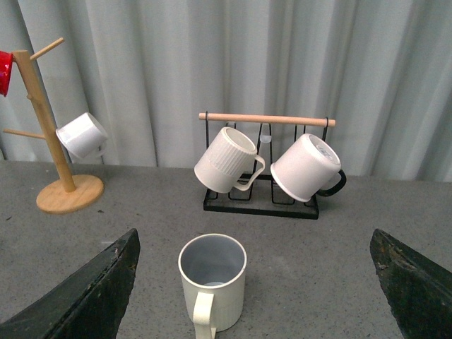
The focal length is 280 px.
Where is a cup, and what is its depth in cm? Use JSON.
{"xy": [212, 280], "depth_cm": 41.3}
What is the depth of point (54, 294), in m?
0.067
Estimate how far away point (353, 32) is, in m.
0.562
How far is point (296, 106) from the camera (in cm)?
64.2
